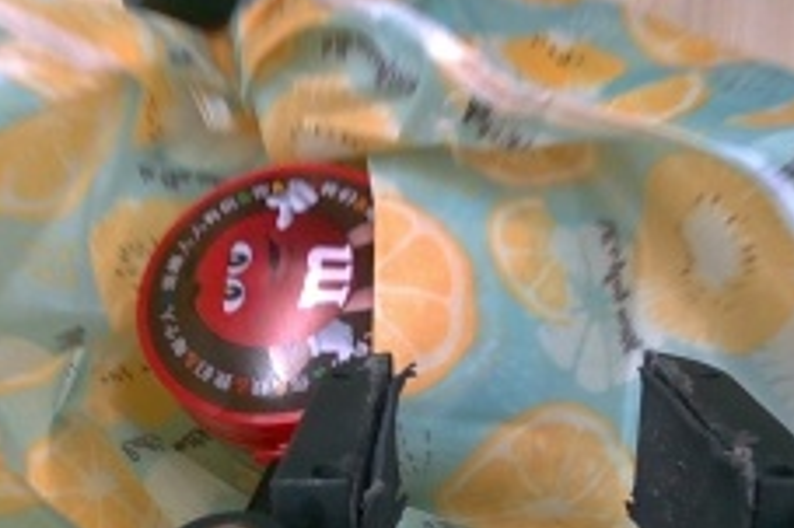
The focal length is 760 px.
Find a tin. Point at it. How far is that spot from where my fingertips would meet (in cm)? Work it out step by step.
Where the fingertips would meet: at (523, 411), depth ≈ 11.4 cm
Tin: at (243, 298), depth ≈ 15.7 cm
Ahead = object depth - fingertip depth = 15.7 - 11.4 = 4.3 cm
Right of the fingertips ≈ -5.4 cm
Down from the fingertips ≈ -2.0 cm
Distance = sqrt(ahead^2 + right^2 + down^2) = sqrt(4.3^2 + (-5.4)^2 + (-2.0)^2) = 7.2 cm
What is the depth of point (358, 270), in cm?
15.8
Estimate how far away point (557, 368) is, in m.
0.17
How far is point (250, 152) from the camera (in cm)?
20.6
